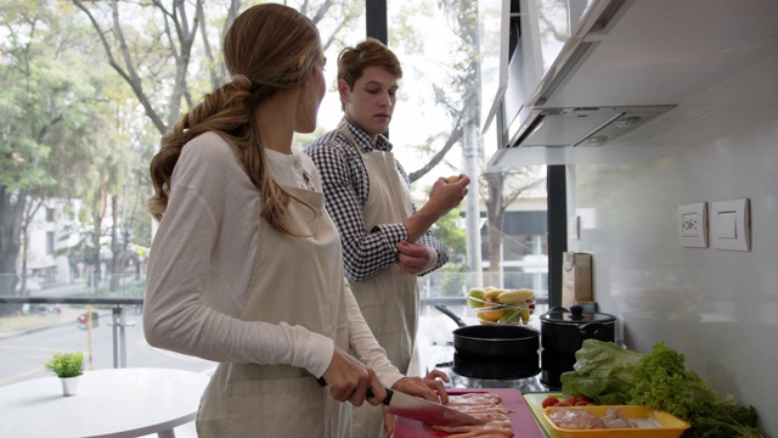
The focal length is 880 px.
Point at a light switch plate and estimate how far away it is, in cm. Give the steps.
Pixel: (731, 224)
Edges: (729, 200), (732, 250)
Span in pixels = sqrt((732 - 729)^2 + (250 - 200)^2) = 50 px
True span: about 10.8 cm
Distance = focal length * true span / span in pixels = 880 * 10.8 / 50 = 190.1 cm
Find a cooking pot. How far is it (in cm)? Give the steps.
Pixel: (492, 340)
Edges: (435, 307), (539, 348)
Span in pixels = sqrt((539 - 435)^2 + (348 - 307)^2) = 112 px
True span: about 30.1 cm
Distance = focal length * true span / span in pixels = 880 * 30.1 / 112 = 236.5 cm
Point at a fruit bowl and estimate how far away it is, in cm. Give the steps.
Pixel: (501, 304)
Edges: (467, 302), (534, 308)
Span in pixels = sqrt((534 - 467)^2 + (308 - 302)^2) = 67 px
True span: about 22.9 cm
Distance = focal length * true span / span in pixels = 880 * 22.9 / 67 = 300.8 cm
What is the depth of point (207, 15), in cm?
394.7
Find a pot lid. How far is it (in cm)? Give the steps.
Pixel: (575, 316)
Edges: (541, 315), (615, 318)
Span in pixels = sqrt((615 - 541)^2 + (318 - 315)^2) = 74 px
True span: about 20.3 cm
Distance = focal length * true span / span in pixels = 880 * 20.3 / 74 = 241.4 cm
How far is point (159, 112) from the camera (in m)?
4.030
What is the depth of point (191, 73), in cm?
399.5
